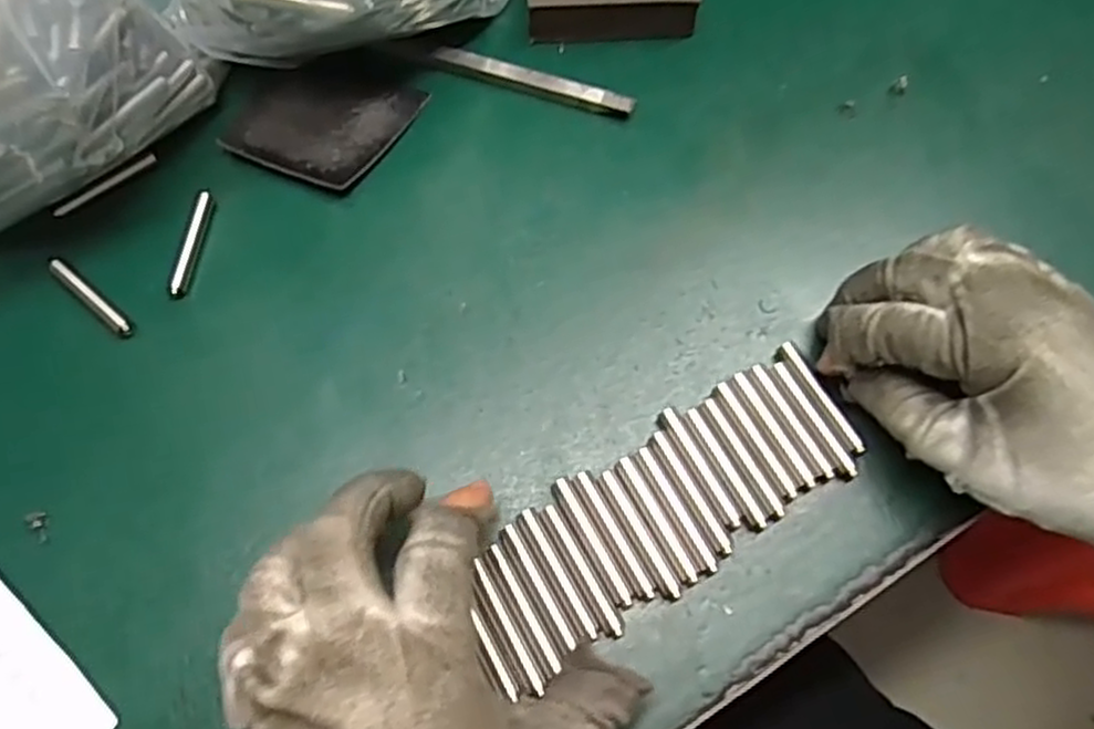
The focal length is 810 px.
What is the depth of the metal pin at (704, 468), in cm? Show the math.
Edge pixels: (663, 409), (740, 524)
Real size: about 5.1 cm
Size in the image = sqrt((740 - 663)^2 + (524 - 409)^2) = 138 px
Depth = focal length * real size / size in the image = 810 * 5.1 / 138 = 29.9 cm
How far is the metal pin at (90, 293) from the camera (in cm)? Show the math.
Edge pixels: (49, 259), (132, 335)
Real size: about 4.7 cm
Size in the image = sqrt((132 - 49)^2 + (335 - 259)^2) = 113 px
Depth = focal length * real size / size in the image = 810 * 4.7 / 113 = 33.7 cm
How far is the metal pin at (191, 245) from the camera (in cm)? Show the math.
Edge pixels: (208, 190), (173, 300)
Real size: about 4.9 cm
Size in the image = sqrt((208 - 173)^2 + (300 - 190)^2) = 115 px
Depth = focal length * real size / size in the image = 810 * 4.9 / 115 = 34.5 cm
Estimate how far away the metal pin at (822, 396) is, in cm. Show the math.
Edge pixels: (780, 345), (863, 452)
Real size: about 5.1 cm
Size in the image = sqrt((863 - 780)^2 + (452 - 345)^2) = 135 px
Depth = focal length * real size / size in the image = 810 * 5.1 / 135 = 30.6 cm
